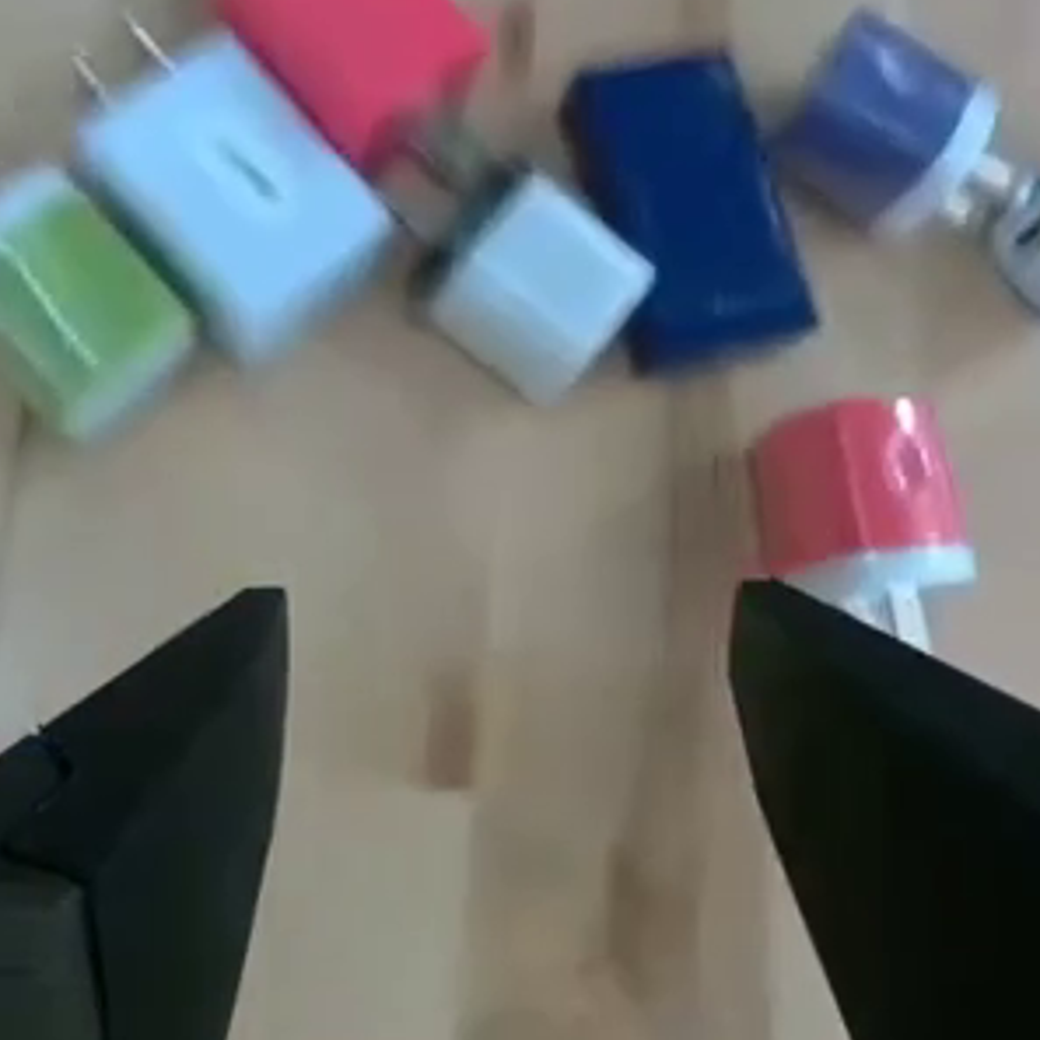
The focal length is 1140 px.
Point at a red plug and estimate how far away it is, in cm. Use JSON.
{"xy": [856, 481], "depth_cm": 19.8}
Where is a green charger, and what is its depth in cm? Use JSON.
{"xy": [57, 295], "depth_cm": 18.1}
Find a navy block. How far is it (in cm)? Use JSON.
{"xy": [698, 155], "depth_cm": 22.2}
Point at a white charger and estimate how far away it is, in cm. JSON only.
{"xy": [232, 183], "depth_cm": 19.5}
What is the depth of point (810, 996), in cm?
20.4
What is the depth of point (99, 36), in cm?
22.3
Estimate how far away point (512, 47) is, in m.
0.241
